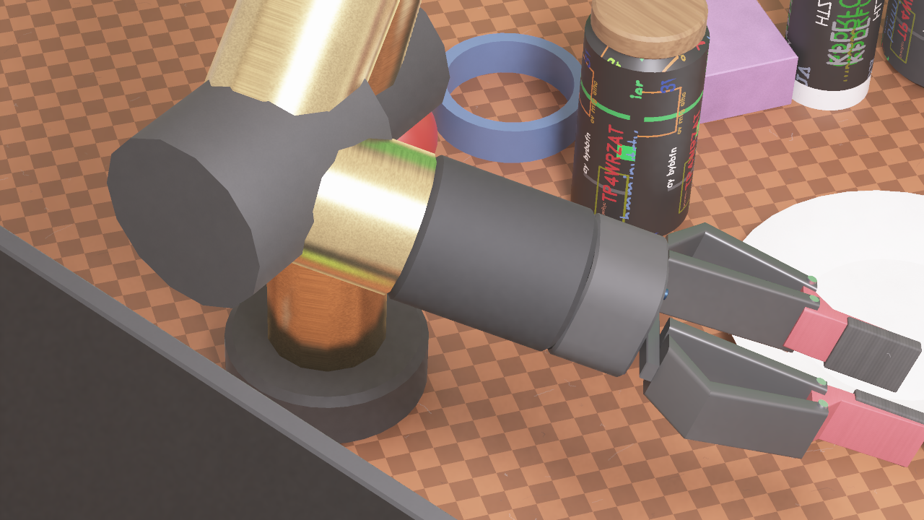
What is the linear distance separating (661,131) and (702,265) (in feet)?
0.996

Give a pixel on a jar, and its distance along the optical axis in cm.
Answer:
(640, 110), 144.3 cm

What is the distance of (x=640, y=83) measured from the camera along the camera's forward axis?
56.33 inches

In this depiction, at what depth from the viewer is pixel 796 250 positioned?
1.499 meters

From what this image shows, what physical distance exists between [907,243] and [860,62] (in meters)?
0.133

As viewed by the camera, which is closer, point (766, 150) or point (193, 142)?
point (193, 142)

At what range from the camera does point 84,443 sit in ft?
2.855

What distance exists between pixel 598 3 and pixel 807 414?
0.391m

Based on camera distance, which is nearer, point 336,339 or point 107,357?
point 107,357

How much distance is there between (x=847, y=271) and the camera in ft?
4.915

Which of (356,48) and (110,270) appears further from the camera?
(110,270)

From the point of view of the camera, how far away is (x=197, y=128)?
1071 mm

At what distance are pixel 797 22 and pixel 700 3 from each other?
0.521ft

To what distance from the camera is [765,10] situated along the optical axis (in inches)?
66.07

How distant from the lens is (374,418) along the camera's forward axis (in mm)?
1385

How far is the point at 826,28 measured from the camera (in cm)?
156.7

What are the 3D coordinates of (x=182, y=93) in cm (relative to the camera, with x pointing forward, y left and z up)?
(159.8, 16.6, 9.9)

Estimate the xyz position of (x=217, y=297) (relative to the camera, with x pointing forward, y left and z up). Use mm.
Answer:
(1102, 100, -16)
